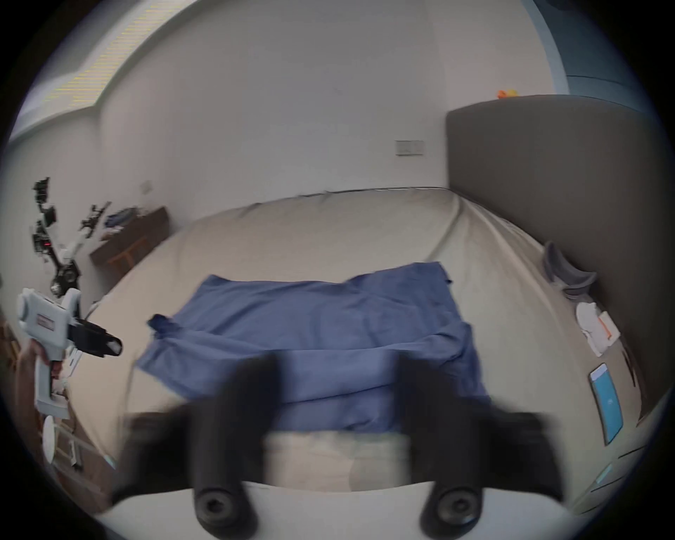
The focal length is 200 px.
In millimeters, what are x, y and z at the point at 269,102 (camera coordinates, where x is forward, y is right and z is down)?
(894, -416, -1033)

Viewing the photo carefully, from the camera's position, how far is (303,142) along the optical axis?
105.4cm

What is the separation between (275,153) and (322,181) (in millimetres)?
362

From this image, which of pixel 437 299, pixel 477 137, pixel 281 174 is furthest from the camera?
pixel 281 174

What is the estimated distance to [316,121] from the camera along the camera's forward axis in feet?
3.200

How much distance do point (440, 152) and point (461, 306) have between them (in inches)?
45.09

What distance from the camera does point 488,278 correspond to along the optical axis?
0.374 metres

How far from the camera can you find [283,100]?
894 mm

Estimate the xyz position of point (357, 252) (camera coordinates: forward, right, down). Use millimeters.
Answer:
(547, 54, -48)

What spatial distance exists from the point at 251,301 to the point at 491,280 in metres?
0.553

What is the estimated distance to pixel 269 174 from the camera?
117.2cm

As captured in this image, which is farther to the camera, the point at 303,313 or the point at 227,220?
the point at 227,220

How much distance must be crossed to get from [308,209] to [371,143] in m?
0.579

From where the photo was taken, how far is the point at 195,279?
55.9 centimetres

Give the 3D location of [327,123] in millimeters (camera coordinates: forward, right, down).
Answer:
(982, -60, -877)

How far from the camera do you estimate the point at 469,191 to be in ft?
2.772

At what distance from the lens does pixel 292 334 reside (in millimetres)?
344

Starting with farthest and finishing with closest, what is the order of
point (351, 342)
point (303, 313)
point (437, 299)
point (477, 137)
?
point (477, 137)
point (303, 313)
point (437, 299)
point (351, 342)

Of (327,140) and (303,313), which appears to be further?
(327,140)

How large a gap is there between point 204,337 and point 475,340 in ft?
1.660

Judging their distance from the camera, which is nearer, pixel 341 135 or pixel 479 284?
pixel 479 284

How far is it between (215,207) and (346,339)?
59.03 inches

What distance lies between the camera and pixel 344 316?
0.352 m
